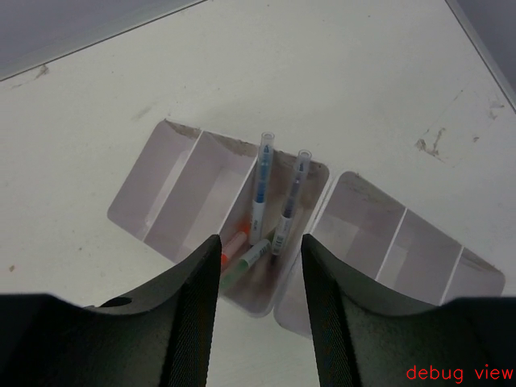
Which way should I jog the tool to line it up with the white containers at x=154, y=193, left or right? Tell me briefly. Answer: Should be left.
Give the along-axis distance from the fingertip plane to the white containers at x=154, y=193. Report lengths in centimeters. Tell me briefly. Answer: I'd say 11.8 cm.
